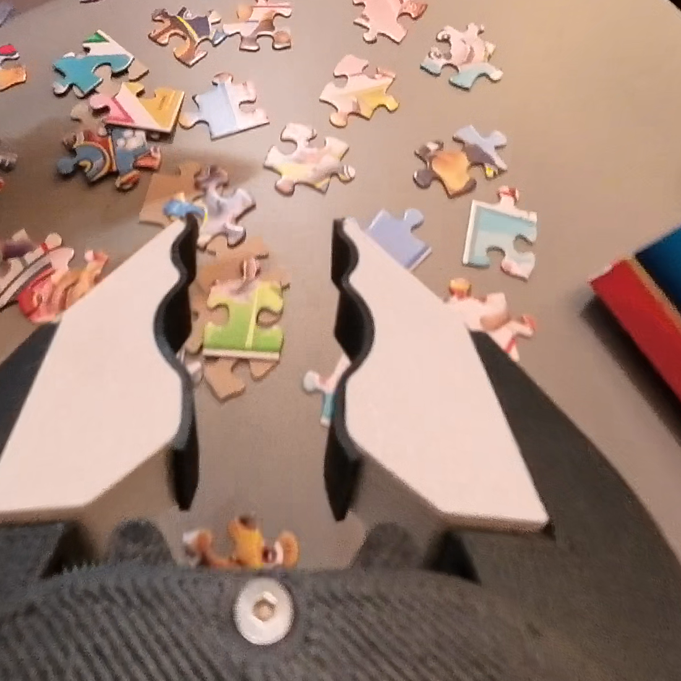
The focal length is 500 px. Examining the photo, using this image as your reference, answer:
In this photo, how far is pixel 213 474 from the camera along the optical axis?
22.5 cm

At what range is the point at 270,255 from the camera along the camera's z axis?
25.2cm

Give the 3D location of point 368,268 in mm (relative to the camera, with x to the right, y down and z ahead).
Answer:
(5, -17, 110)

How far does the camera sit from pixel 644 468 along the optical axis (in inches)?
9.88

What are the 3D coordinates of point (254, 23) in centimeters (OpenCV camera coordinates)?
(-5.6, -20.2, 28.4)

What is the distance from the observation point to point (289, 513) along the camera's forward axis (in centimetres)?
22.6

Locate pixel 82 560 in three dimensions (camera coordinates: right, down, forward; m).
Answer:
(-0.034, 0.028, 0.065)

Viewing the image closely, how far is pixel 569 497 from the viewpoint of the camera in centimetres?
7.4

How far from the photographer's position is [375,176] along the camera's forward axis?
270 mm

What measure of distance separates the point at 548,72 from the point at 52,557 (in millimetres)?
343

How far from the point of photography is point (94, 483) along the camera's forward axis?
6.5cm

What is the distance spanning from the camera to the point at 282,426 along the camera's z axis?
234 mm

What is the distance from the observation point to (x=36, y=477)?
64 mm
